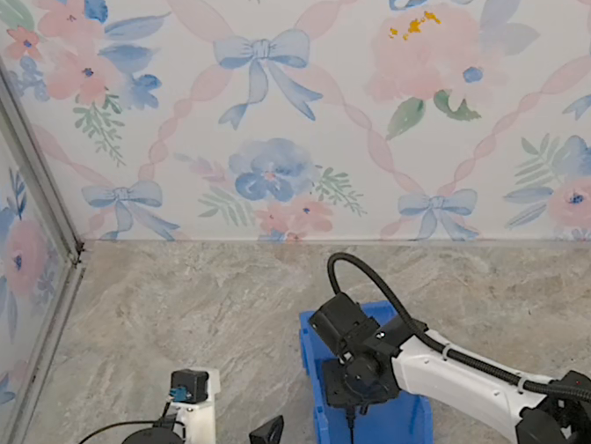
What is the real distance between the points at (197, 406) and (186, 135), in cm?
57.7
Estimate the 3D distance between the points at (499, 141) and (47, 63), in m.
0.713
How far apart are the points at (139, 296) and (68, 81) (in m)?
0.362
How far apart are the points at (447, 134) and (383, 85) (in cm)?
14.2
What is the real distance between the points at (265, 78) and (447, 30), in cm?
28.0
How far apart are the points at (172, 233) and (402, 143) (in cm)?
47.0
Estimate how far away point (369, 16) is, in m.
0.930
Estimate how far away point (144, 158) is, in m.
1.115
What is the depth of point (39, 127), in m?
1.070
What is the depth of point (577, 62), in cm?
98.6
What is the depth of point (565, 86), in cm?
101.6
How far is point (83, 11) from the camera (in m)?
0.920
